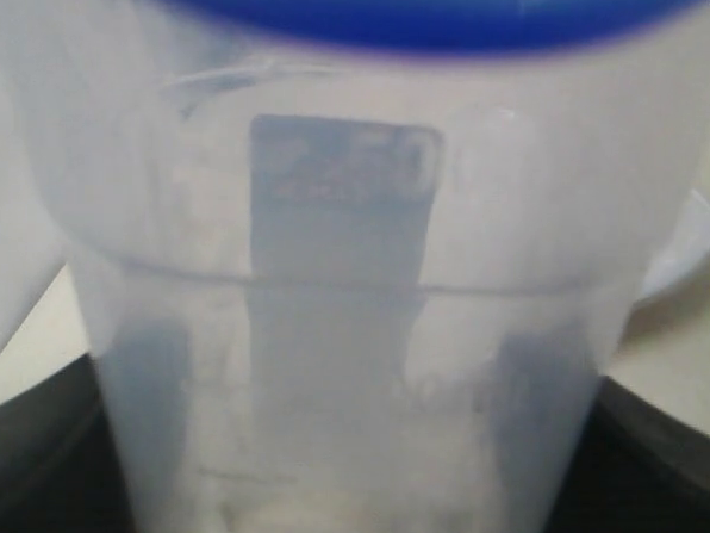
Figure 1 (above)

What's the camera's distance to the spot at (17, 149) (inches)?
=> 24.0 inches
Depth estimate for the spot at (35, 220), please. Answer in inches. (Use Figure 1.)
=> 23.5 inches
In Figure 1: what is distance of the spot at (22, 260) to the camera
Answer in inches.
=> 22.2 inches
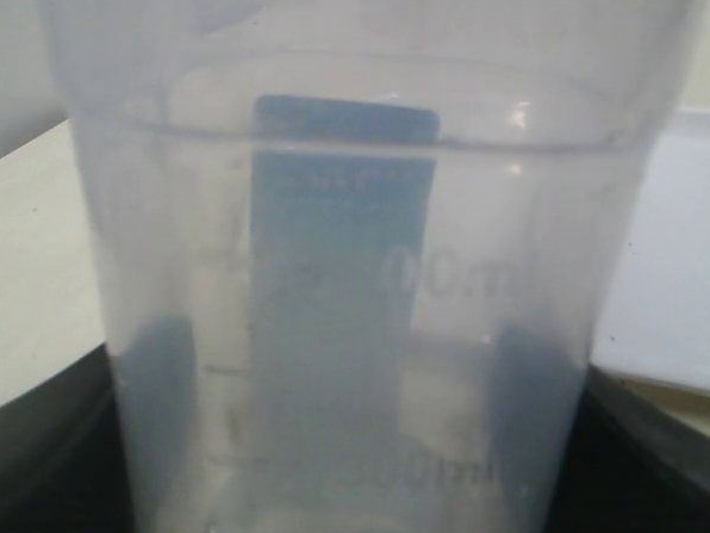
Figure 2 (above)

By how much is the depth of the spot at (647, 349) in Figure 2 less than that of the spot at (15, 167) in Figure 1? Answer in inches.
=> 15.8 inches
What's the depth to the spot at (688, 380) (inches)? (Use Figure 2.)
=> 7.4 inches
